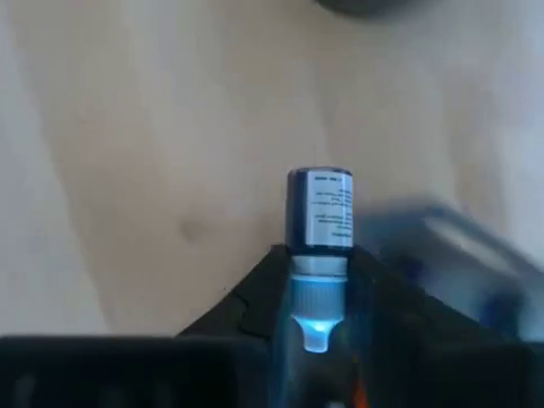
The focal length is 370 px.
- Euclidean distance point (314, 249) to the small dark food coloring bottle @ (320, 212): 10 millimeters
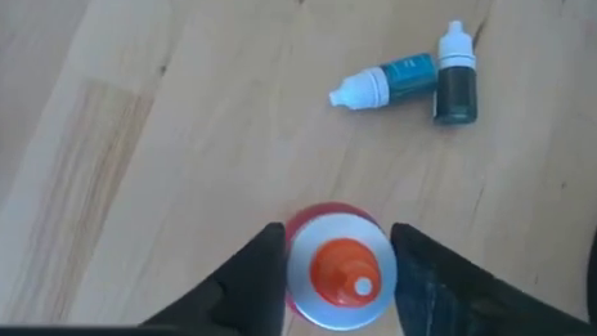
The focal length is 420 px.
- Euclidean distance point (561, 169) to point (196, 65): 182 millimeters
